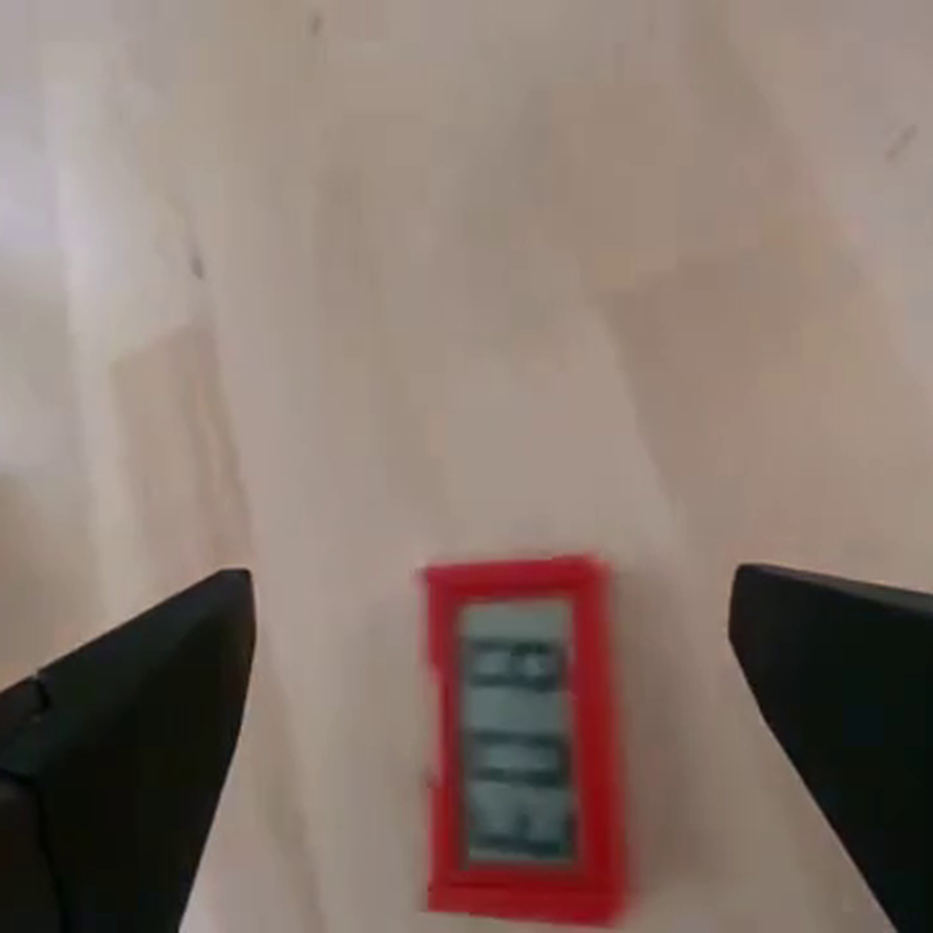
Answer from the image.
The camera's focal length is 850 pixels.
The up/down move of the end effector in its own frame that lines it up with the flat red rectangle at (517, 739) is 45mm down.
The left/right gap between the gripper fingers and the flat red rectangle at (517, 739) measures 7mm right.
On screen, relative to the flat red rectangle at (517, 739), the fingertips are higher.
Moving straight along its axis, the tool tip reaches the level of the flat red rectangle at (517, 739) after 29mm.
